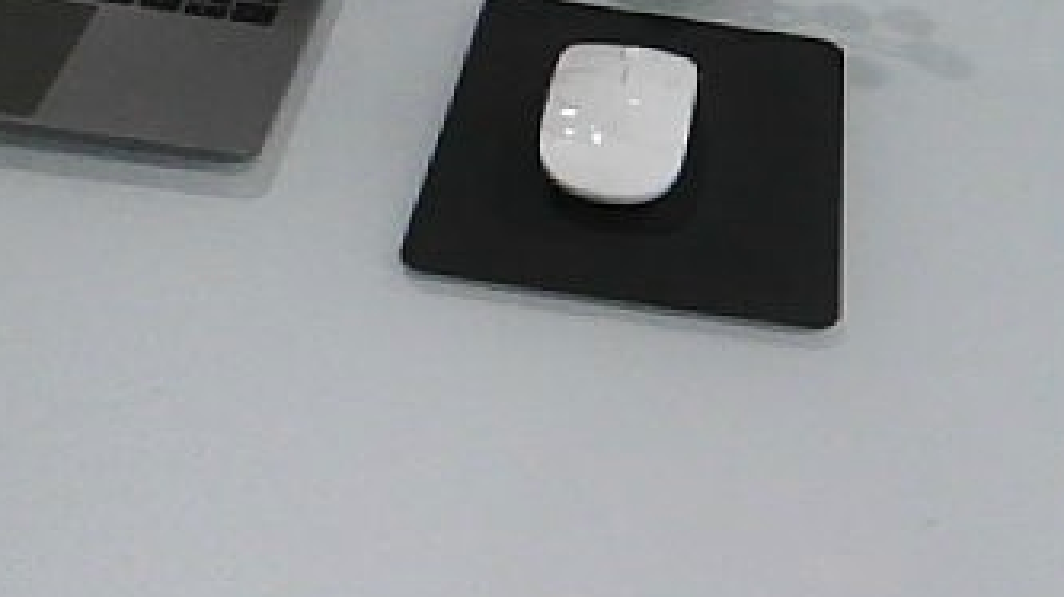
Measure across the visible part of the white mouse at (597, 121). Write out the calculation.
True size ≈ 5.6 cm
Opposite edges: (545, 114), (687, 134)
Apparent size = √((687 − 545)² + (134 − 114)²) = 143 px
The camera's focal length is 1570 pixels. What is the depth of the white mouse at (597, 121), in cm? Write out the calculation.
Distance from the camera = focal length × true size ÷ apparent size = 1570 × 5.6 ÷ 143 = 61.5 cm
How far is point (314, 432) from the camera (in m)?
0.510
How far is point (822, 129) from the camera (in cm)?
66.5
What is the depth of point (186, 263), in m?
0.562
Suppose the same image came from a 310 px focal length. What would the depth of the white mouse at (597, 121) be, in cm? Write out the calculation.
Distance from the camera = focal length × true size ÷ apparent size = 310 × 5.6 ÷ 143 = 12.1 cm
